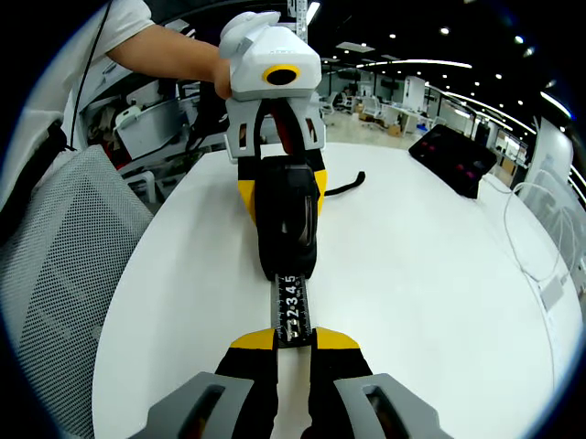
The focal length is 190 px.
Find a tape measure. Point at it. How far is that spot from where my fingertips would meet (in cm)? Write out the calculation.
Where the fingertips would meet: pixel (301, 321), depth ≈ 12.5 cm
Tape measure: pixel (291, 324), depth ≈ 11.7 cm
Forward = object depth − fingertip depth = 11.7 − 12.5 = -0.8 cm
Right of the fingertips ≈ -0.7 cm
Down from the fingertips ≈ -0.2 cm
Distance = √(forward² + right² + down²) = √((-0.8)² + (-0.7)² + (-0.2)²) = 1.1 cm
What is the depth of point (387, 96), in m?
4.056
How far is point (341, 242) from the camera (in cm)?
19.5
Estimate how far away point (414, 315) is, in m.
0.131
